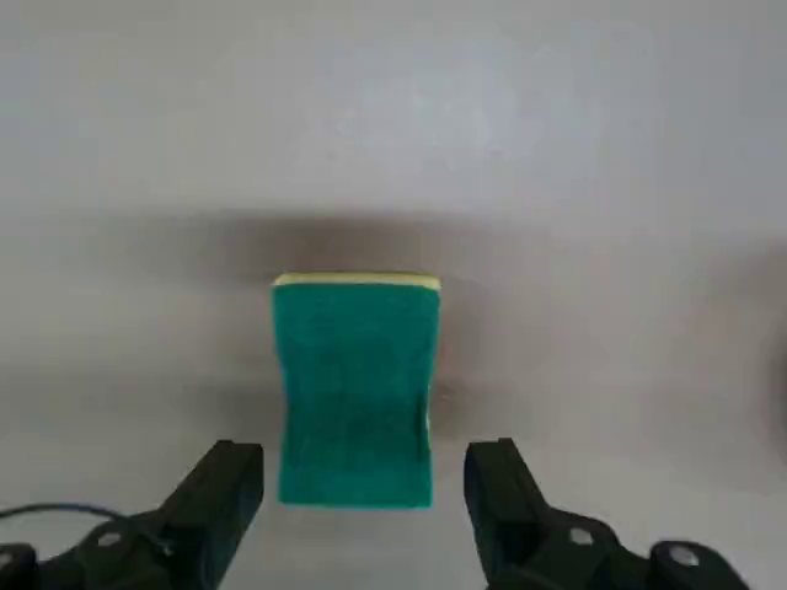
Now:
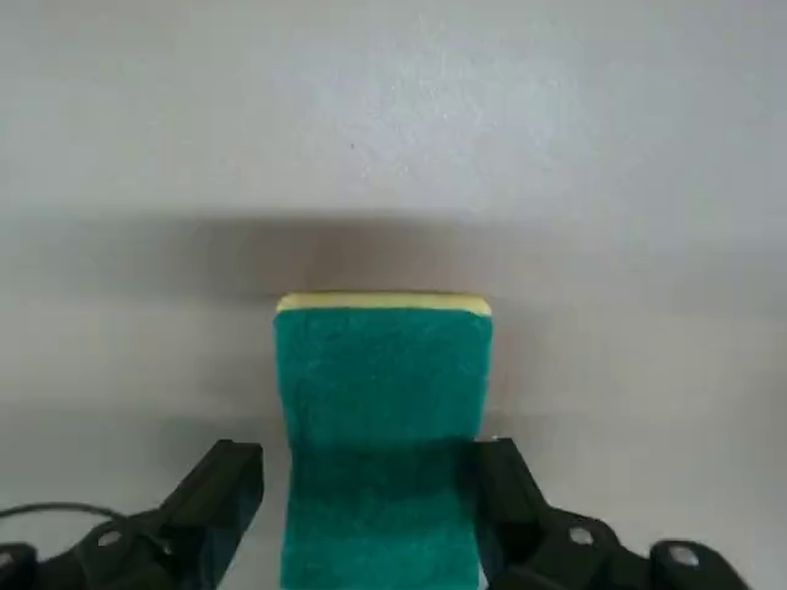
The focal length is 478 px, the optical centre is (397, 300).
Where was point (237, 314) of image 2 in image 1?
[237, 292]
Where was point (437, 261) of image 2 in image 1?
[407, 250]
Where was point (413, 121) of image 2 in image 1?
[388, 130]
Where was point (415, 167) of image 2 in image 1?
[388, 170]
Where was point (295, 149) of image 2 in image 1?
[288, 153]
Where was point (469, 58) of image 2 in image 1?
[435, 78]
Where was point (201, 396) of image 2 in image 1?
[205, 362]
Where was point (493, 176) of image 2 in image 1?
[456, 178]
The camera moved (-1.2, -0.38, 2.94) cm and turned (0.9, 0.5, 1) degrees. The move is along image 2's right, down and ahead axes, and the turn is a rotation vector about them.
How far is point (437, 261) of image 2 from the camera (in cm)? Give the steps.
Match in image 1: (407, 250)
Lens distortion: small
Corrected for the turn = (407, 250) rotated by (-0.9, -0.5, -1) degrees = (402, 257)
Shift in x = 402 - 437 = -35 px
Pixels from centre = 402 - 397 = 5 px
Depth = (focal length * move right - pixels from centre * move ahead) / shift = (478 * (-1.2) - 5 * 2.94) / (-35) = (-573.6 - 14.7) / (-35) = -588.3 / (-35) = 16.8 cm
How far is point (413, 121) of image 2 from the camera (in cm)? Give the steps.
Match in image 1: (388, 130)
Lens distortion: small
Corrected for the turn = (388, 130) rotated by (-0.9, -0.5, -1) degrees = (381, 139)
Shift in x = 381 - 413 = -32 px
Pixels from centre = 381 - 397 = -16 px
Depth = (focal length * move right - pixels from centre * move ahead) / shift = (478 * (-1.2) - (-16) * 2.94) / (-32) = (-573.6 - (-47.04)) / (-32) = -526.56 / (-32) = 16.5 cm
